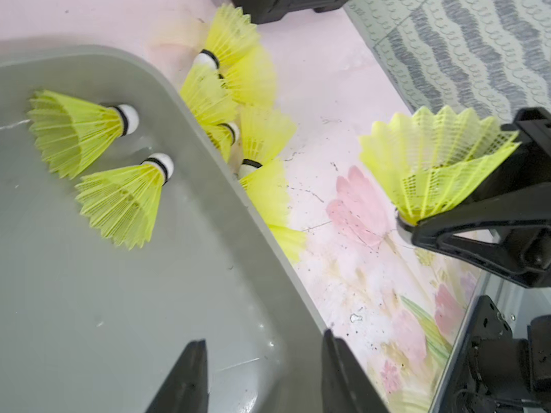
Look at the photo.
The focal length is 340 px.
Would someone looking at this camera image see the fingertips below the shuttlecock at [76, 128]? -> yes
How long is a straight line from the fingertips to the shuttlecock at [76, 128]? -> 21.4 cm
